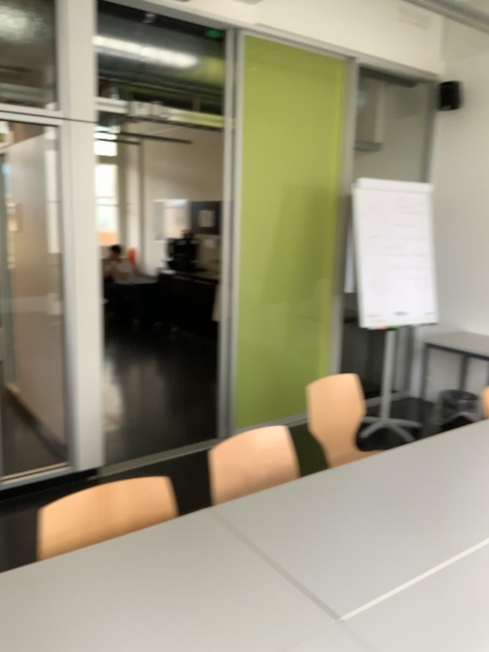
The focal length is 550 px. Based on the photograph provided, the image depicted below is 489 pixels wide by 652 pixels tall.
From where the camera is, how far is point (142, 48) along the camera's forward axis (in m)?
3.48

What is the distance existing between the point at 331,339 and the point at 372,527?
301cm

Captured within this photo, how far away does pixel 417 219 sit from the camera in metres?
4.16

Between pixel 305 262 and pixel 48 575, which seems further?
pixel 305 262

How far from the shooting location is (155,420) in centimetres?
441

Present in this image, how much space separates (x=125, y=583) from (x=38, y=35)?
3.03 meters

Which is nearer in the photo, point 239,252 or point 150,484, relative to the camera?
point 150,484

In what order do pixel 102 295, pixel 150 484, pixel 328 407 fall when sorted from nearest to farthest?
1. pixel 150 484
2. pixel 328 407
3. pixel 102 295

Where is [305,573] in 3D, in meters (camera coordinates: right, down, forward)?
(0.16, 0.66, 1.42)

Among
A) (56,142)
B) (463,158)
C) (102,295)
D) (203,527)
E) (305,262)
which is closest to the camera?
(203,527)

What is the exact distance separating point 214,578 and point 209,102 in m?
3.82

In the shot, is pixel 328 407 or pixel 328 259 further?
pixel 328 259

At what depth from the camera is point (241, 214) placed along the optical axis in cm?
388

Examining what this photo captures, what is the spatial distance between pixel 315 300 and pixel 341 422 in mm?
1699

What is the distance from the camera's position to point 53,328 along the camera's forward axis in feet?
13.9

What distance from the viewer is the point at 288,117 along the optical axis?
396 cm

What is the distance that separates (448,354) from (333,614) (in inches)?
142

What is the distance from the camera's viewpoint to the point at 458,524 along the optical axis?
65.6 inches

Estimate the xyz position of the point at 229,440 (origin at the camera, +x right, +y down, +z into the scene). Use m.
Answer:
(-0.05, 0.46, 2.05)

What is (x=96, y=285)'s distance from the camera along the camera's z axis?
11.0 feet

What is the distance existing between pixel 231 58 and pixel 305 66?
23.9 inches

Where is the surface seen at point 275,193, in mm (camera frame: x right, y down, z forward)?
(231, -917, 4016)

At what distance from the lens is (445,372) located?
181 inches
